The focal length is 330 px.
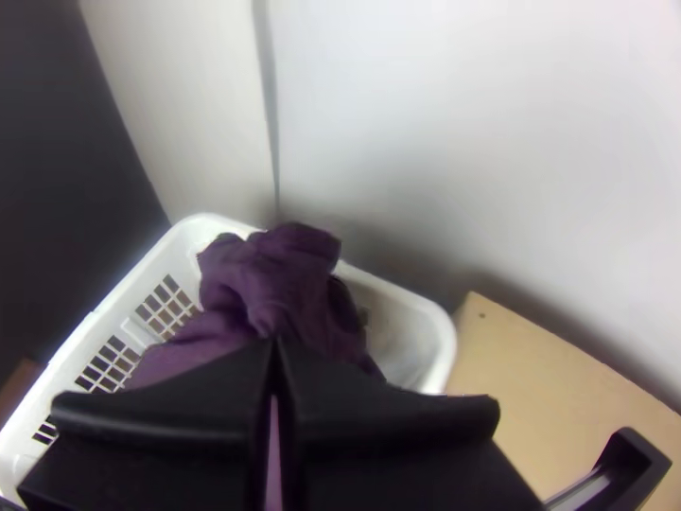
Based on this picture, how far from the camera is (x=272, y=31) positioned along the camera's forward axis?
39.4 centimetres

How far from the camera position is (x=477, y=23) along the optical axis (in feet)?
0.898

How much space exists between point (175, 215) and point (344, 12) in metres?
0.876

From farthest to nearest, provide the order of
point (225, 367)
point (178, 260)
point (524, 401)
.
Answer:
point (178, 260) > point (524, 401) > point (225, 367)

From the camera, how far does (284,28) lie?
38.4 centimetres

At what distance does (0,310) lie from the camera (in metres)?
0.486

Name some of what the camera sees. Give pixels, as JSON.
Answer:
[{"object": "dark purple garment", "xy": [273, 274]}]

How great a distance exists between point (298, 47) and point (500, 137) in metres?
0.301

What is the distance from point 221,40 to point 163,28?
16.1cm

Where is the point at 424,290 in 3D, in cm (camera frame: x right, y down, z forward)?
(16.8, 6.8, 63.2)

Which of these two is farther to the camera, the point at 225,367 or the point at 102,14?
the point at 102,14

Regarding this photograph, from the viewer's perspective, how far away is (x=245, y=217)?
77.6 cm

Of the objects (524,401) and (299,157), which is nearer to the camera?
(524,401)

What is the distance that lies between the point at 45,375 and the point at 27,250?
51.0cm

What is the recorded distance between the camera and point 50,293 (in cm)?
64.9

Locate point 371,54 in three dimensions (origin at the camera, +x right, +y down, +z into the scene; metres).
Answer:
(0.052, -0.258, 0.367)

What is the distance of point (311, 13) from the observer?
35.1 centimetres

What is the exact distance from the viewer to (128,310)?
1.289 ft
